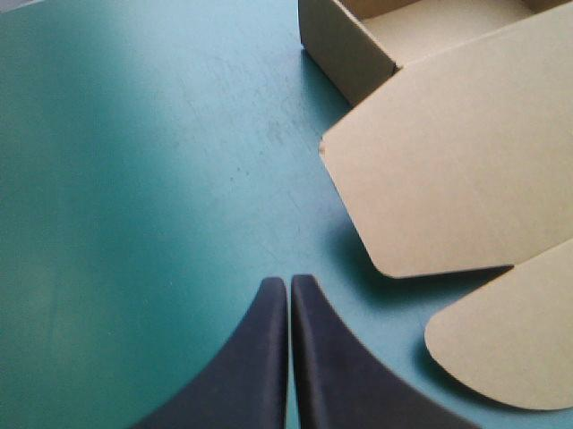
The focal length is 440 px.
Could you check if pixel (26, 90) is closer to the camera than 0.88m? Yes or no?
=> yes
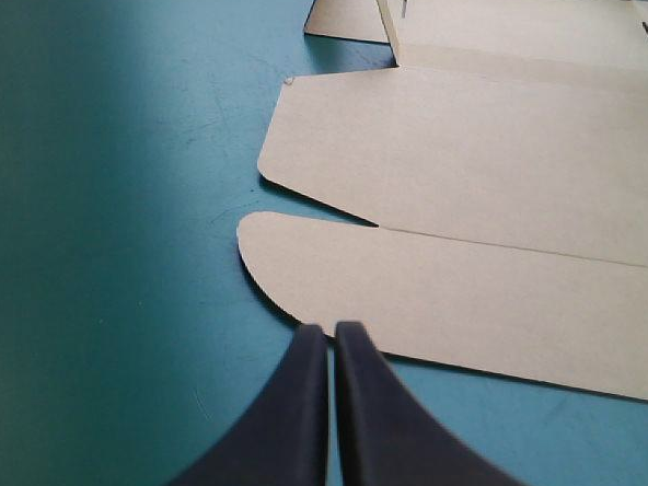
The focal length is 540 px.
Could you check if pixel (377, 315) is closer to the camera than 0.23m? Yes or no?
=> no
